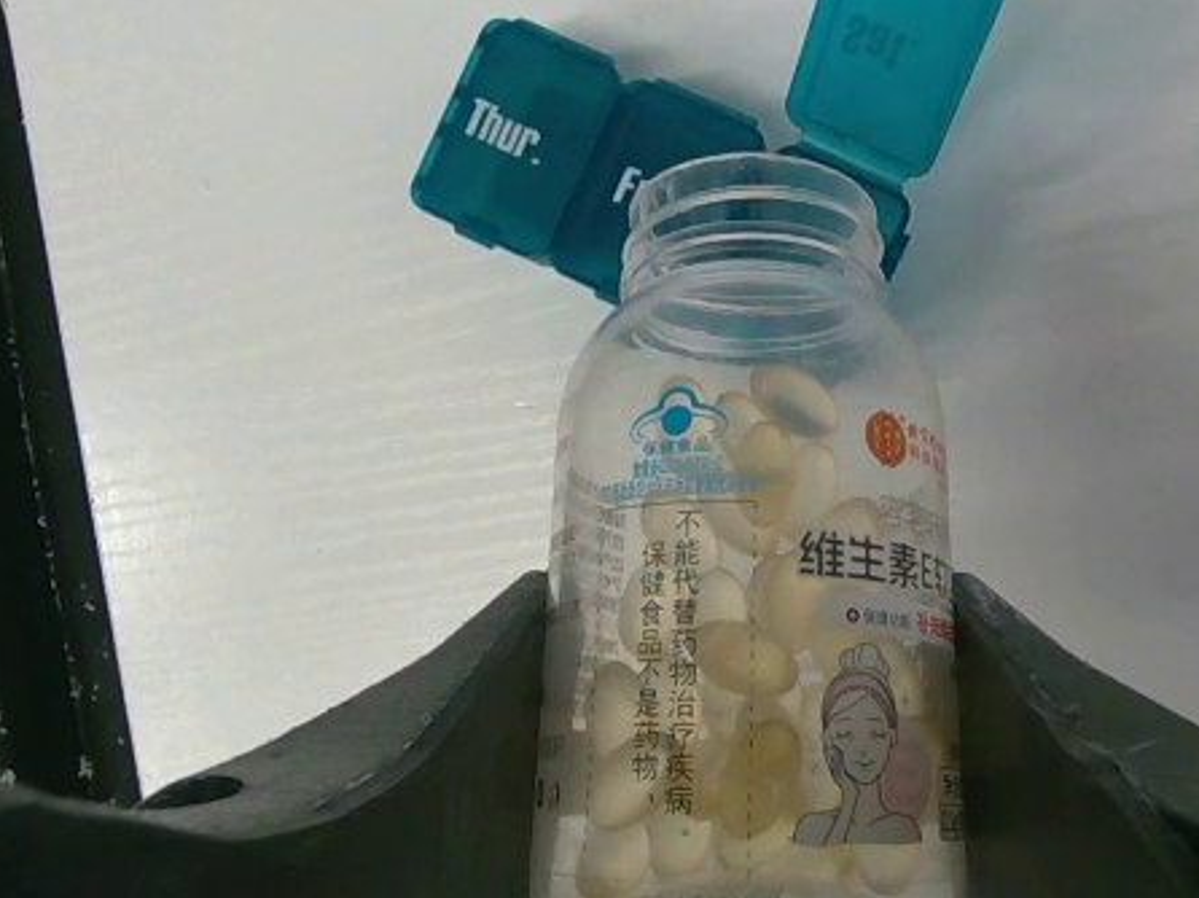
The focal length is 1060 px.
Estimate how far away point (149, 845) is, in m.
0.05
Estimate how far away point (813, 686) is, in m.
0.11
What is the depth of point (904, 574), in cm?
11.7
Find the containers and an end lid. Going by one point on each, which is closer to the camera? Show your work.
Containers: at (528, 141), depth ≈ 19.2 cm
End lid: at (893, 4), depth ≈ 16.9 cm
Depths: 16.9 < 19.2
Closer to the camera: end lid
